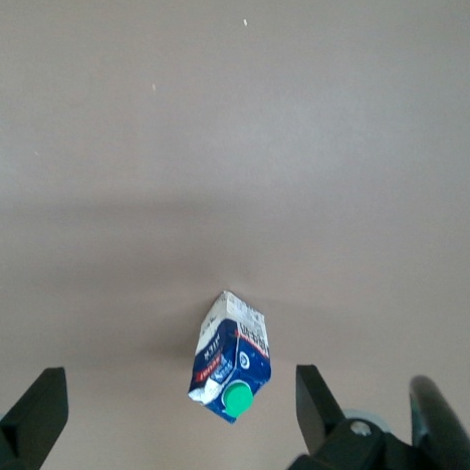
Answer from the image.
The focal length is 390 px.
Q1. How far off is the milk @ (234, 363) from whoever took this picture? Report lengths in cm. Format: JSON
A1. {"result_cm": 41.9}

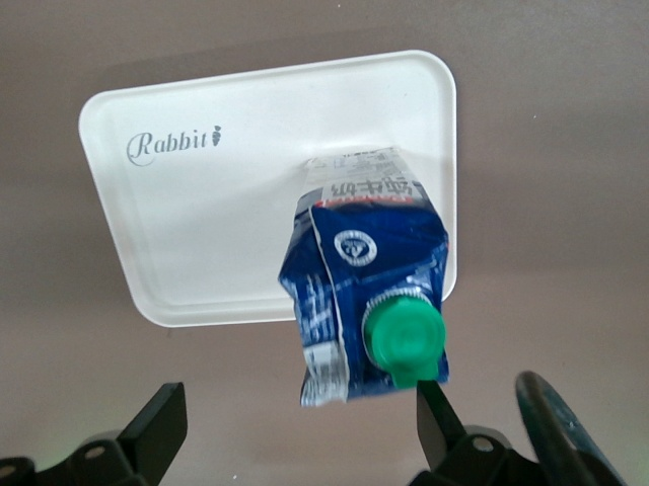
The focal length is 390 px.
Q2. How far off is the cream rounded tray @ (203, 223) from whoever took this picture? Report lengths in cm. Format: JSON
A2. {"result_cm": 34.8}

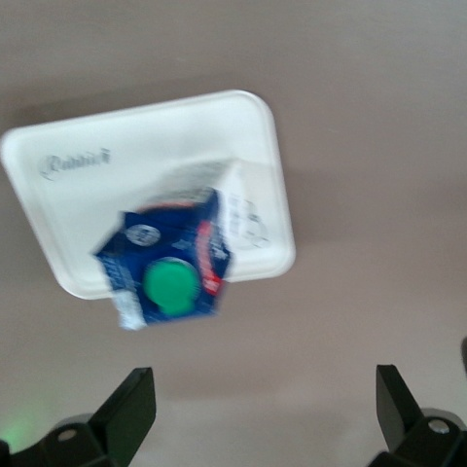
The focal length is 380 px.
Q3. How far off is the milk @ (165, 269) from whoever took this picture? Report lengths in cm. Format: JSON
A3. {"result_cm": 24.7}

